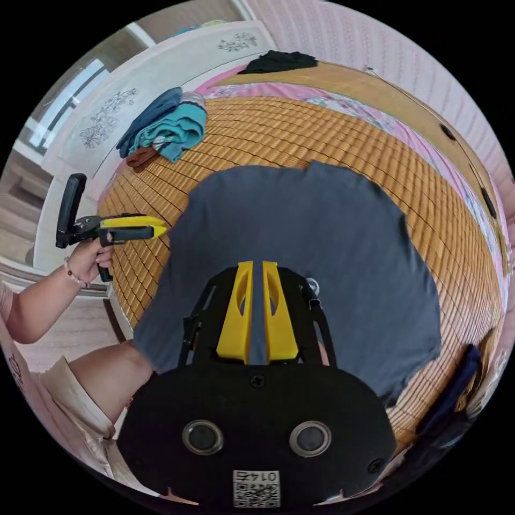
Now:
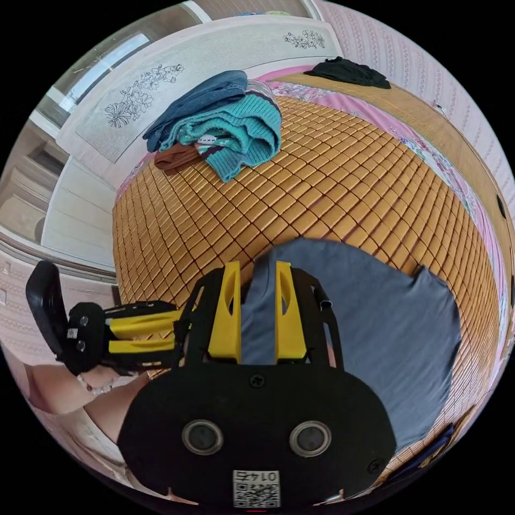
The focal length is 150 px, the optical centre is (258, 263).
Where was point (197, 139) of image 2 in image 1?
[152, 141]
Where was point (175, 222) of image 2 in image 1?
[144, 197]
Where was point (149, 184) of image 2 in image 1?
[123, 184]
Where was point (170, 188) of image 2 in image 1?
[139, 180]
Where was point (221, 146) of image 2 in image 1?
[169, 142]
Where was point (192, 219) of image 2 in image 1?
[155, 191]
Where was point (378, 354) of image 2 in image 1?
[290, 227]
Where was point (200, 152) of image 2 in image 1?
[156, 149]
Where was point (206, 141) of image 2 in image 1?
[159, 141]
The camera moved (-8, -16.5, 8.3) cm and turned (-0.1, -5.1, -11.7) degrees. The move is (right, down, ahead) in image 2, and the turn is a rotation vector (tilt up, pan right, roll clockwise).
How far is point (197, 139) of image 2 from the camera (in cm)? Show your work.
Match in image 1: (152, 141)
Lens distortion: too large to triangulate
Depth ≈ 23.8 cm
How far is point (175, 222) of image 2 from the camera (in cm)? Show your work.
Match in image 1: (144, 197)
Lens distortion: too large to triangulate
Depth ≈ 28.3 cm
